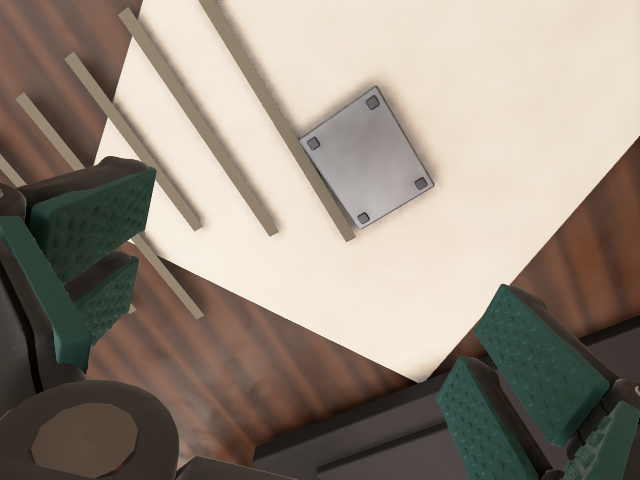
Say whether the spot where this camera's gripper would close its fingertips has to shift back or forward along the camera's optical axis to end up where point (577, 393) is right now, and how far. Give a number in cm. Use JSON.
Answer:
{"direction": "back", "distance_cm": 4.1}

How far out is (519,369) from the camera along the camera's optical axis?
0.10 metres

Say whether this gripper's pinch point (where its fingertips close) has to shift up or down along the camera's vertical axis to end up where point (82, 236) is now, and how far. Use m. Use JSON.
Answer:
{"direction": "up", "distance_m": 0.019}

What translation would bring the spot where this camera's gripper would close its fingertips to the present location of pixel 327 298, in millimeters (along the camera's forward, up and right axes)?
(167, -26, 8)

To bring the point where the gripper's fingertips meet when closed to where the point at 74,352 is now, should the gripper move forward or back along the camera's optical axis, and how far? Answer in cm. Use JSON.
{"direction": "back", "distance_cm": 8.1}

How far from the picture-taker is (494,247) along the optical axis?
0.27m

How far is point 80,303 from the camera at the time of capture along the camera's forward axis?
95 mm

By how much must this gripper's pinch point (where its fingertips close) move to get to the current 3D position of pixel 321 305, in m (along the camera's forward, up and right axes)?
(0.170, -0.032, 0.004)

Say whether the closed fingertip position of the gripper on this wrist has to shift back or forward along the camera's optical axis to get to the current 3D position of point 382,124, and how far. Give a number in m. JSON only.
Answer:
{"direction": "forward", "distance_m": 0.108}

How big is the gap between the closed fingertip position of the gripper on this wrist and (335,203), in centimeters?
14.0

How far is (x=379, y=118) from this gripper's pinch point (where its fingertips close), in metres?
0.15

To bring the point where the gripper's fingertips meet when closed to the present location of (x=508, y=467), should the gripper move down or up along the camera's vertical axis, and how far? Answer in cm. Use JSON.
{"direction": "down", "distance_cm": 4.0}

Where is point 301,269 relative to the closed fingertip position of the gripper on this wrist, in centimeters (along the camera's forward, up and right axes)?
(15.9, -0.3, -1.1)

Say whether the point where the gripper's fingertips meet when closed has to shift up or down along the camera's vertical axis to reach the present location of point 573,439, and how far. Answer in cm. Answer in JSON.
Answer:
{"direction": "down", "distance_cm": 2.8}

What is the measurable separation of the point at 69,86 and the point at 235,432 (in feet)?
1.03

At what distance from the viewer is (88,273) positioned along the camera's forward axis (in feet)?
0.35

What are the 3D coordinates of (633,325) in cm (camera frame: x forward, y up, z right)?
(28.2, -6.3, 22.9)

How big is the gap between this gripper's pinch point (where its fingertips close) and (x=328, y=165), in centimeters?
13.7

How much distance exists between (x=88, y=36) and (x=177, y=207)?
11.5 centimetres

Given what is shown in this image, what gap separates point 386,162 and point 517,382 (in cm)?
16.5
